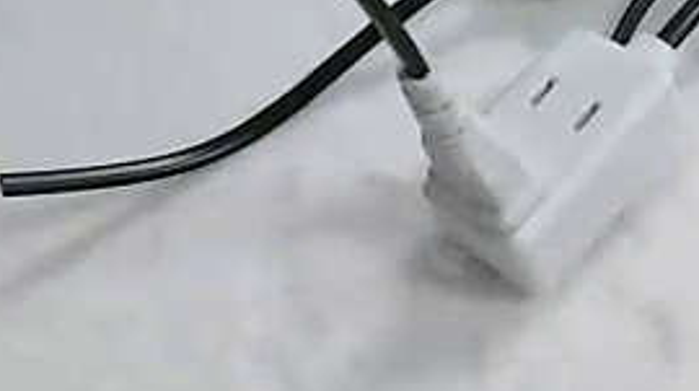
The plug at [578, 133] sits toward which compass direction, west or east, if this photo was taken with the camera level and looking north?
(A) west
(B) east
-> B
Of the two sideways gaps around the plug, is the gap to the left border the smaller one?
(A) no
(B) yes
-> A
